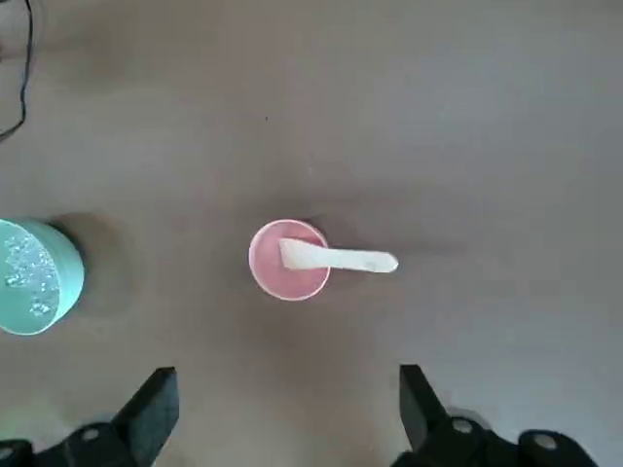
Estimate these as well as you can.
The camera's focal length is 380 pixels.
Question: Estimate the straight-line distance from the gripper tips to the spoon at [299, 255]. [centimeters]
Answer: It measures 41.5 cm.

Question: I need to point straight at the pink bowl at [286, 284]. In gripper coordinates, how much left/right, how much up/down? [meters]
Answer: Go 0.032 m to the left and 0.067 m down.

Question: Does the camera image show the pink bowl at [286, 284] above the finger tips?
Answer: Yes.

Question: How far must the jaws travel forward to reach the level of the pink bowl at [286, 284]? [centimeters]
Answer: Around 40.7 cm forward.

